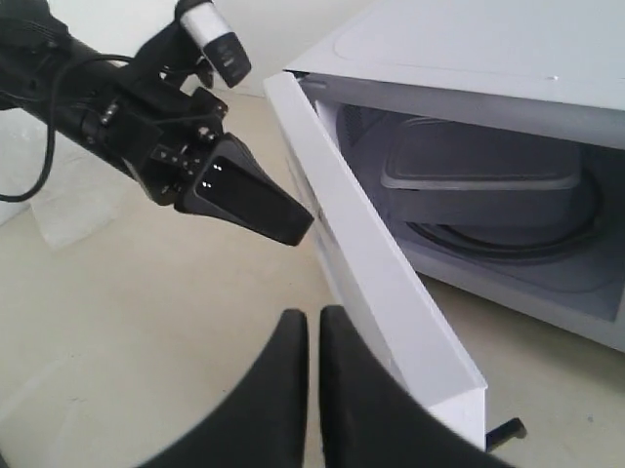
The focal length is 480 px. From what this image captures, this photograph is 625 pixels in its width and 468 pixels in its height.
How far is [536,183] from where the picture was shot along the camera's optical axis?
0.450m

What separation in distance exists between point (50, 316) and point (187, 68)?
1.597 ft

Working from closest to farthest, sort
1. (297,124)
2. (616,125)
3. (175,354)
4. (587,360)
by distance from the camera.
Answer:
(616,125) < (297,124) < (587,360) < (175,354)

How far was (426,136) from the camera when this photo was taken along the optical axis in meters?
0.542

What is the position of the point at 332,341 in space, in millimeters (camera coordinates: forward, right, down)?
(97, 4, 26)

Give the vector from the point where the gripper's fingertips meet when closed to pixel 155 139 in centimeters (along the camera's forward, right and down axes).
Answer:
(18.4, -9.9, -8.0)

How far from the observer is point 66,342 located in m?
0.609

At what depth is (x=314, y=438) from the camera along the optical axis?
0.444m

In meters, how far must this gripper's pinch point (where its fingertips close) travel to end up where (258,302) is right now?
0.476

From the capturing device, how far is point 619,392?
0.413m

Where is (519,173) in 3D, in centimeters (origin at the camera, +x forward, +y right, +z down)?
(45.8, 19.7, -3.9)

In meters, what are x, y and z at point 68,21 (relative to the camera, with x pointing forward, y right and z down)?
(0.861, -0.429, -0.340)

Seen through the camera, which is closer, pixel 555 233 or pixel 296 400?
pixel 296 400

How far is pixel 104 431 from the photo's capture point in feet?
1.641

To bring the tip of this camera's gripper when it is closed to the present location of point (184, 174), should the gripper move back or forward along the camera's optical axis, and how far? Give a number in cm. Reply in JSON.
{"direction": "forward", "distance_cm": 20.2}

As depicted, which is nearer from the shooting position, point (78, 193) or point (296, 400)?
point (296, 400)

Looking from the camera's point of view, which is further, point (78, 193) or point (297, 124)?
point (78, 193)

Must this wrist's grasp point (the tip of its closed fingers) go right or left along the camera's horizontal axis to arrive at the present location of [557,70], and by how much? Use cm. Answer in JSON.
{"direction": "right", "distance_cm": 17.0}

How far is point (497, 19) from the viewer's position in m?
0.428

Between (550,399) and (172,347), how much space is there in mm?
395

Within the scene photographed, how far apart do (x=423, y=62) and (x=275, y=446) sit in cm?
37.8

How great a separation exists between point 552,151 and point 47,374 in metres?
0.610

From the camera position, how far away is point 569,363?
1.452 ft

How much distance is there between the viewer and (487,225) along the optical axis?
0.514m

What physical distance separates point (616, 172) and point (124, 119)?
19.94 inches

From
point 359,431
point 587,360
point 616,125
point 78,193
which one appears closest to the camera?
point 359,431

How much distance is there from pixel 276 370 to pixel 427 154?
0.456 meters
